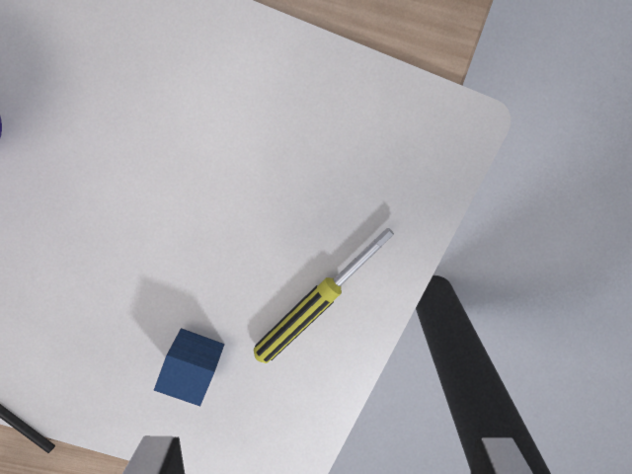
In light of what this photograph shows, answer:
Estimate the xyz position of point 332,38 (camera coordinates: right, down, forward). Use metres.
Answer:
(0.008, -0.094, 0.215)

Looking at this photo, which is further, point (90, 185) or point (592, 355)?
point (592, 355)

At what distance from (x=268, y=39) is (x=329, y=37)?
2.9cm

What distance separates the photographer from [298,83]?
22.4 cm

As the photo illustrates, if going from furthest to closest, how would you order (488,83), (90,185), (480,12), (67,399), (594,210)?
1. (594,210)
2. (488,83)
3. (67,399)
4. (90,185)
5. (480,12)

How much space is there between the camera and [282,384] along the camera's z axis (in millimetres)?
293

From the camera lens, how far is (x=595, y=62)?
815mm

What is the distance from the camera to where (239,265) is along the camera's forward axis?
262 mm

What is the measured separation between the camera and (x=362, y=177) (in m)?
0.24

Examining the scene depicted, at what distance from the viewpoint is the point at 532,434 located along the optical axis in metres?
1.14

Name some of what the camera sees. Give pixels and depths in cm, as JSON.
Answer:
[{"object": "block", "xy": [189, 367], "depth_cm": 25.7}, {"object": "screwdriver", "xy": [312, 305], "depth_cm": 25.6}]

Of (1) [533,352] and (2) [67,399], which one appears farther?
(1) [533,352]

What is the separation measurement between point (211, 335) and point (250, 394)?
0.164 ft

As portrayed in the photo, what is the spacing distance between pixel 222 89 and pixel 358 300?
13.9 centimetres

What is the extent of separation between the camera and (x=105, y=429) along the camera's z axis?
0.31m

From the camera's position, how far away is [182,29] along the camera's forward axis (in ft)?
0.71

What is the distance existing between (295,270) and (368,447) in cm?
105.9

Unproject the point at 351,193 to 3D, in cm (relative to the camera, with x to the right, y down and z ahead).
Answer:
(1.9, -2.4, 24.4)
